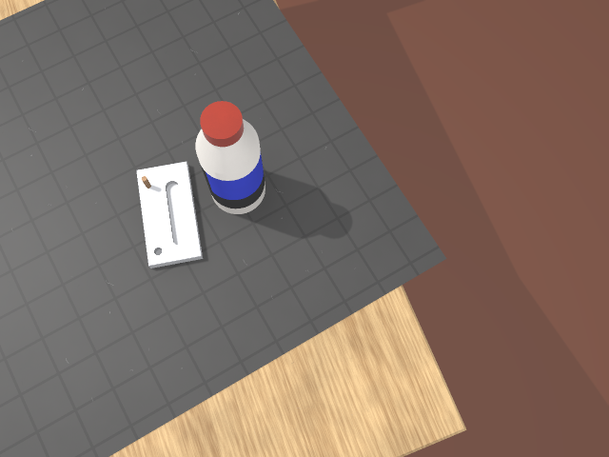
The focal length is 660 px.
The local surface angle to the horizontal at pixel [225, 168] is 67°.
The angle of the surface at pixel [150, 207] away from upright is 90°.
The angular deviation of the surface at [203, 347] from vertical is 90°.
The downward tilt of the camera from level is 72°.
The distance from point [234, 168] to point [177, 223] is 0.11 m.
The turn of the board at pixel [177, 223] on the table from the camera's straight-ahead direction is 12°.
